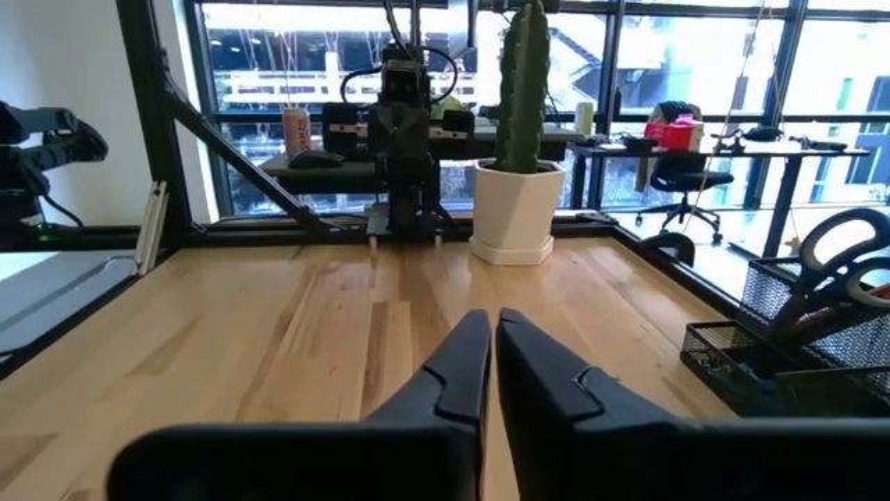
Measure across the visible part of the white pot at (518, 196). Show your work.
Real size ≈ 13.5 cm
Edge pixels: (512, 265), (520, 174)
Size in pixels = sqrt((520 - 512)^2 + (265 - 174)^2) = 91 px
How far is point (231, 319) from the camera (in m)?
0.502
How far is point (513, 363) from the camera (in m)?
0.087
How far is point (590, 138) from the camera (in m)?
2.582
